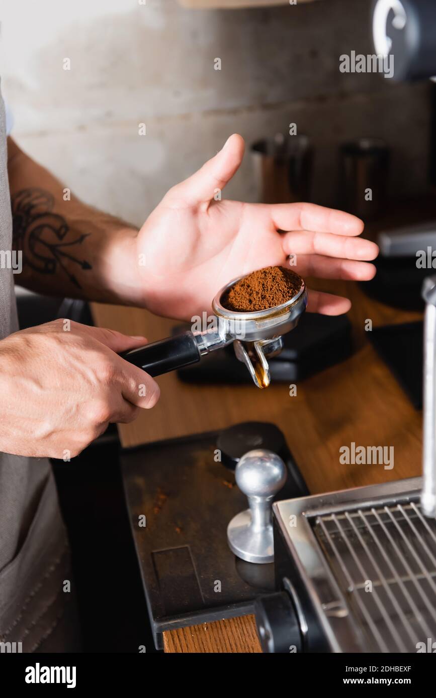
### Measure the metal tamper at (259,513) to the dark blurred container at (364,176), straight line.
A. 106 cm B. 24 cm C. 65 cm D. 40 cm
C. 65 cm

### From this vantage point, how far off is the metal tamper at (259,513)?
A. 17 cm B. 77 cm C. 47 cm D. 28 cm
B. 77 cm

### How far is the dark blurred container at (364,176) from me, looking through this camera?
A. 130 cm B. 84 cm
A. 130 cm

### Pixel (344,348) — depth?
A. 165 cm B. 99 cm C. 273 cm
B. 99 cm

